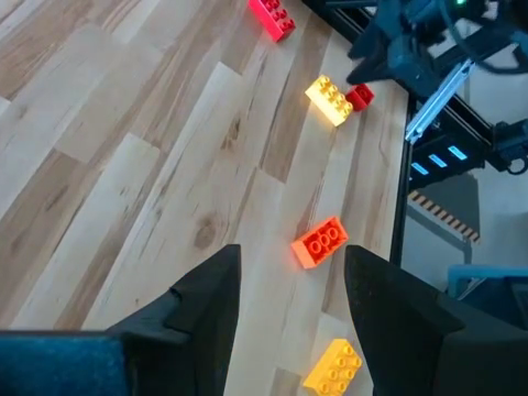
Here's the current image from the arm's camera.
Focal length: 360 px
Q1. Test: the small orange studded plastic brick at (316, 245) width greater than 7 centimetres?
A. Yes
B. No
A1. B

